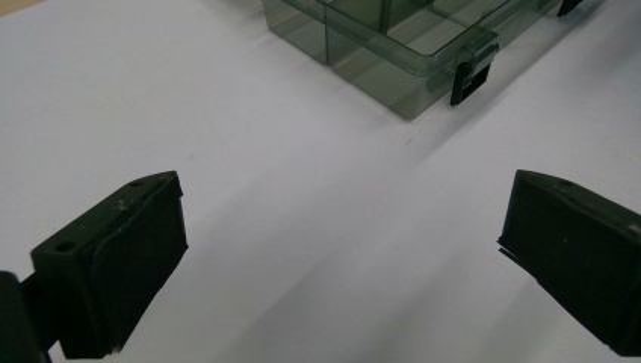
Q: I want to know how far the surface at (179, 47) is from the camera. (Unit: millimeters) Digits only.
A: 222
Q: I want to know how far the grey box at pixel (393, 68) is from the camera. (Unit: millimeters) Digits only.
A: 157
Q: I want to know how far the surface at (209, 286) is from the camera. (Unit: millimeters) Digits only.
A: 131
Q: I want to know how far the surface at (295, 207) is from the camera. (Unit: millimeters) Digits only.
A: 150
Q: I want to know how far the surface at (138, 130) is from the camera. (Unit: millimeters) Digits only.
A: 181
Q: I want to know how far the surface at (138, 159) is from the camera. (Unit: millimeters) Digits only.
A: 169
